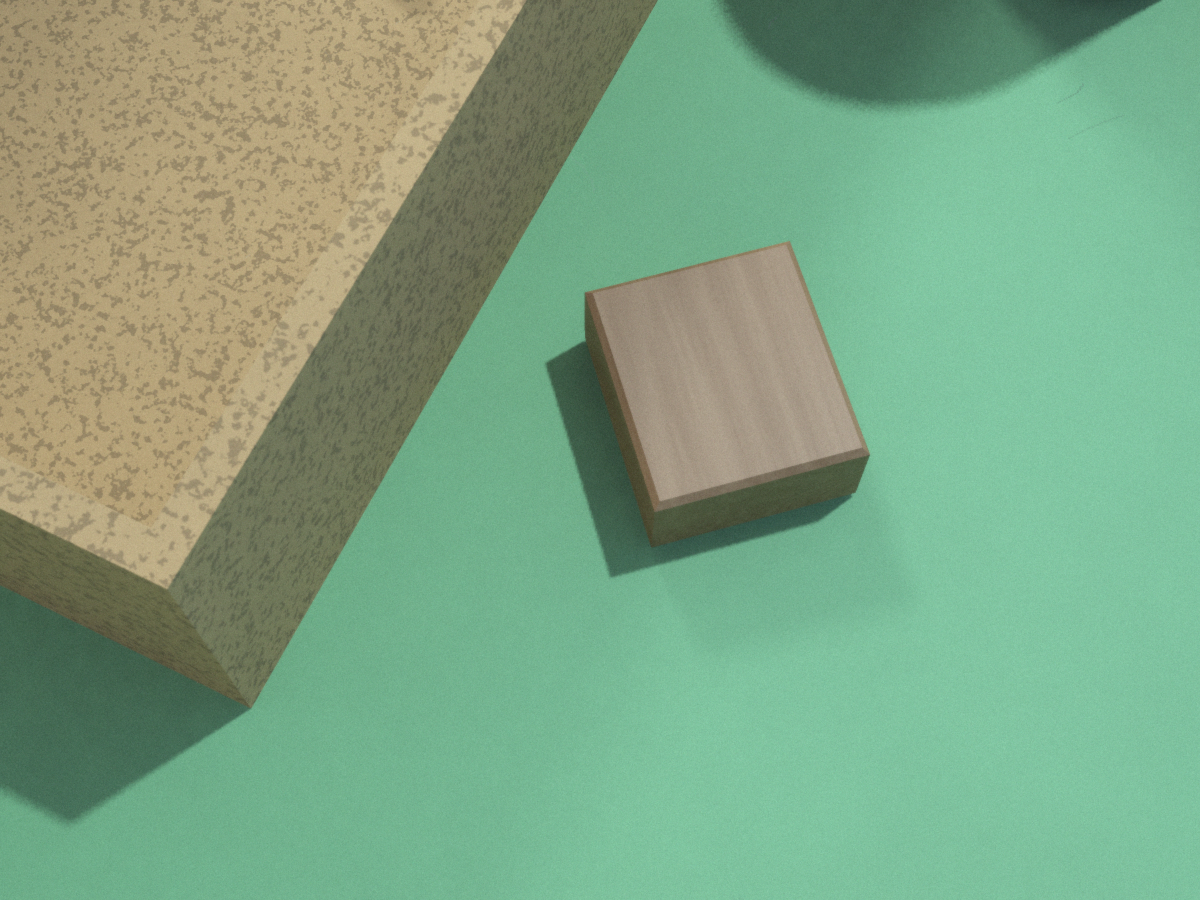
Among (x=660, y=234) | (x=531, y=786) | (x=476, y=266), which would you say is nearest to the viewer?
(x=531, y=786)

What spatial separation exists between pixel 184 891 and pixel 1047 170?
0.795 feet

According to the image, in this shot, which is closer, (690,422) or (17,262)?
(690,422)

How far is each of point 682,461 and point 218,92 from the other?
0.477ft

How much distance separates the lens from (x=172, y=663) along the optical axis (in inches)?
13.48

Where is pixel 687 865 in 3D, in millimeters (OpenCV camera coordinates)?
(17, 80, 335)

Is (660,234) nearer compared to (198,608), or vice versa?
(198,608)

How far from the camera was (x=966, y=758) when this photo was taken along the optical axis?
34.3 centimetres

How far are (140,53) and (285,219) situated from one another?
0.188 feet

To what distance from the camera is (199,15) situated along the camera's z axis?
40.8 centimetres

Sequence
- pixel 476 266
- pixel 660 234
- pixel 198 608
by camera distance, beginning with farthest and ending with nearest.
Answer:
pixel 660 234 > pixel 476 266 > pixel 198 608

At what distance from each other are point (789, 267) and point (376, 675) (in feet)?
0.388

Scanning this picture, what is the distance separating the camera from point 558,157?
38.9 cm

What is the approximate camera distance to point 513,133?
350 mm

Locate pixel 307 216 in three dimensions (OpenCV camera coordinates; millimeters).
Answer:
(-65, -52, 387)

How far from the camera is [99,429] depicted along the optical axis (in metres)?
0.367

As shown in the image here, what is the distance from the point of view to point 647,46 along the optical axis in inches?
16.10

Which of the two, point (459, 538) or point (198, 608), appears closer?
point (198, 608)

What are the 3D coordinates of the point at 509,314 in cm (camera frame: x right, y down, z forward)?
(-2.0, -3.0, 38.1)

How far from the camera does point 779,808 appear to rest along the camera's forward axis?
1.113ft

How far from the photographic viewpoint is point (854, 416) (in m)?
0.348

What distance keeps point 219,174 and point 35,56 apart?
5.5cm
